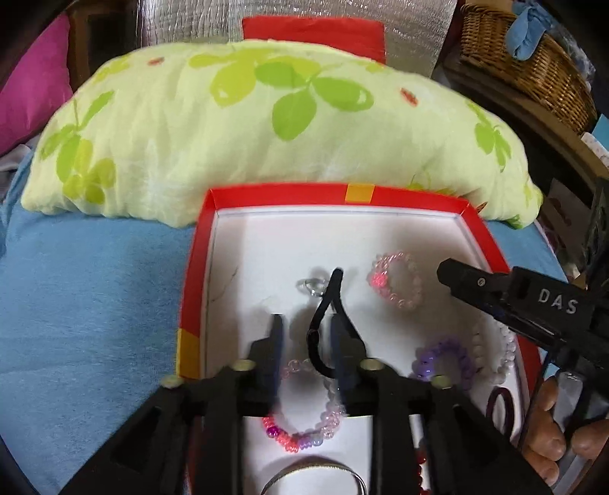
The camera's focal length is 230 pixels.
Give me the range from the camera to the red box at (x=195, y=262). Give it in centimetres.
13.6 centimetres
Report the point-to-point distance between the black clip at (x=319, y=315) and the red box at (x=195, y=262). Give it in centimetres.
8.4 centimetres
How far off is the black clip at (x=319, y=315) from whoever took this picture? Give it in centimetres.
14.1 centimetres
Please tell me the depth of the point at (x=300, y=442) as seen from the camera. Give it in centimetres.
10.1 centimetres
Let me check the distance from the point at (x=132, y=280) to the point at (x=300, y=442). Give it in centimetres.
16.4 centimetres
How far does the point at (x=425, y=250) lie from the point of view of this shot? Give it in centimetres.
19.0 centimetres
